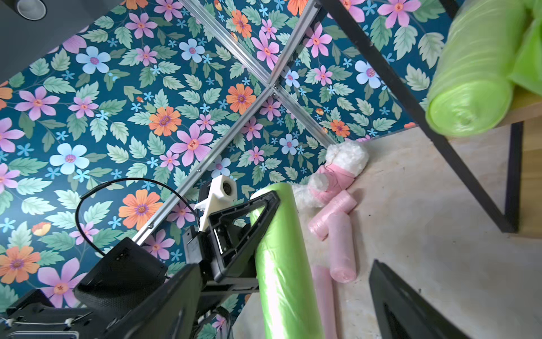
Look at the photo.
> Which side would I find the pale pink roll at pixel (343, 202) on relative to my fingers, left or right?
right
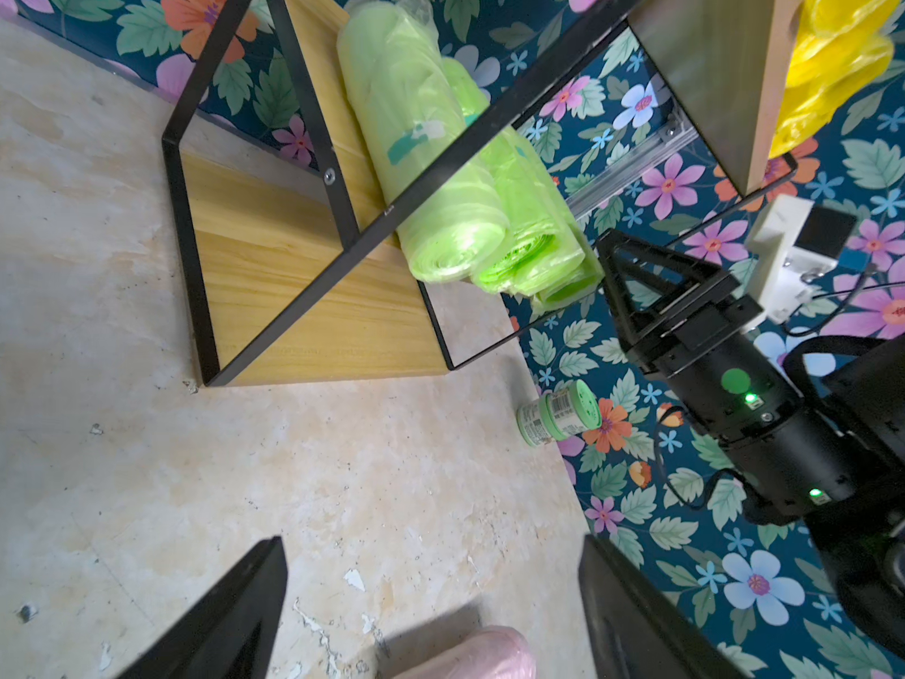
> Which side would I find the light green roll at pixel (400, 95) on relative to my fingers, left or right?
left
